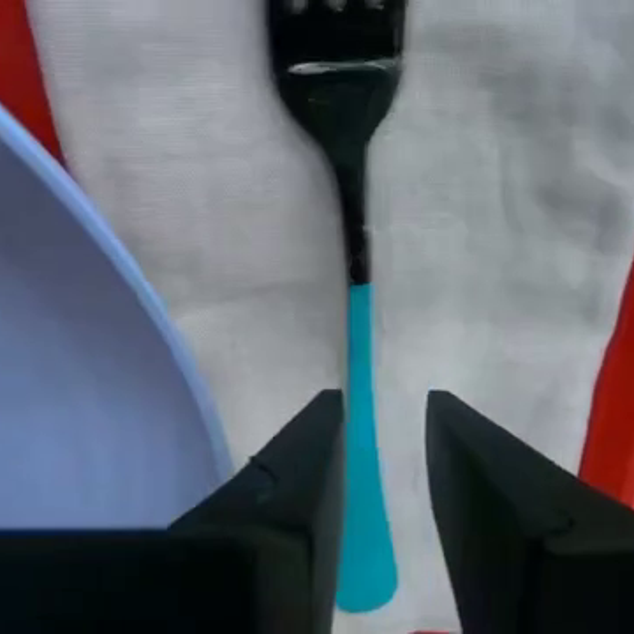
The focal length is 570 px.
Question: Is the tool tip left of the fork?
Answer: no

Question: How much reach is still needed along the approach axis to get level with the fork?
Answer: approx. 1.6cm

Question: distance from camera to the teal handle?
Answer: approx. 17.2cm

Question: How far up or down in the gripper frame must the TCP shift to be aligned with the teal handle?
Answer: down 7.5cm

